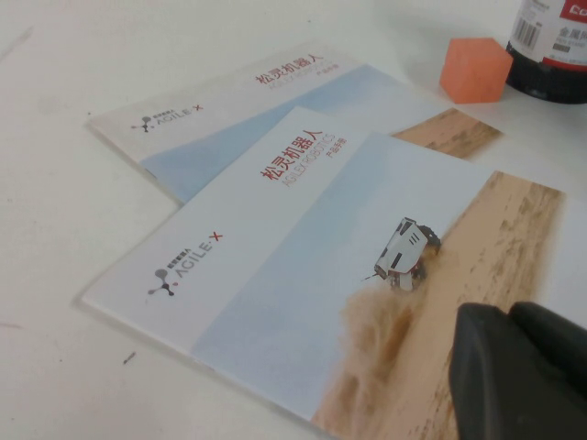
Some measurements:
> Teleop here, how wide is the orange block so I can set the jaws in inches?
Looks like 1.9 inches.
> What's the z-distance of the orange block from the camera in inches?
15.5 inches, roughly.
